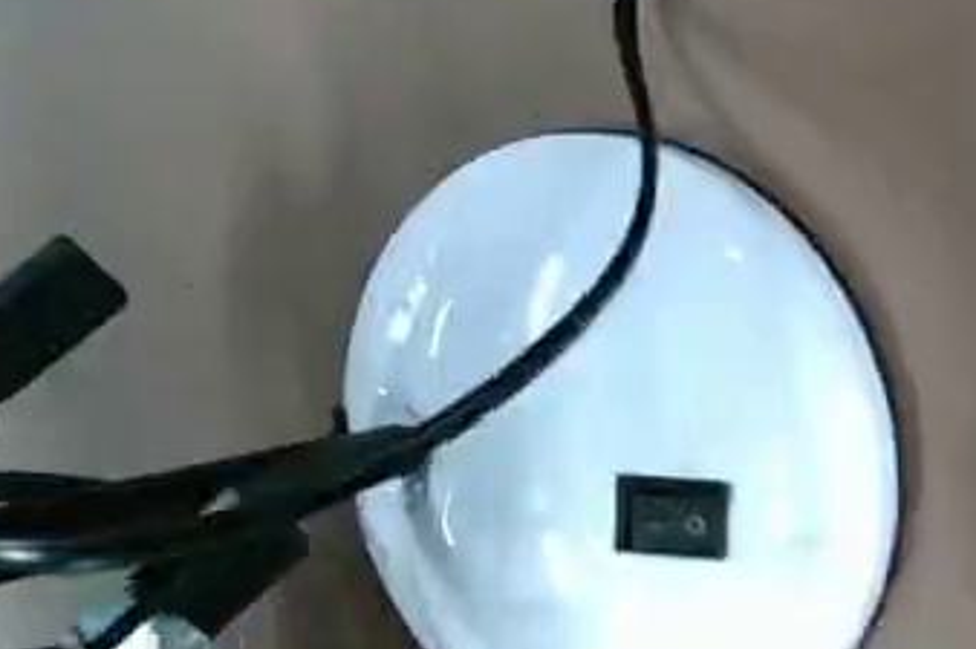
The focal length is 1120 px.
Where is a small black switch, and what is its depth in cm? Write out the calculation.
Position in the image: (671, 517)
Edge pixels: (672, 477), (672, 555)
Size in the image = 555 - 477 = 78 px
Physical size ≈ 1.6 cm
Depth = focal length * physical size / size in the image = 1120 * 1.6 / 78 = 23.0 cm
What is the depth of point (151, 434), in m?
0.330
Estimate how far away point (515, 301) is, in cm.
23.8
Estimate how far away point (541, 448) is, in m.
0.238
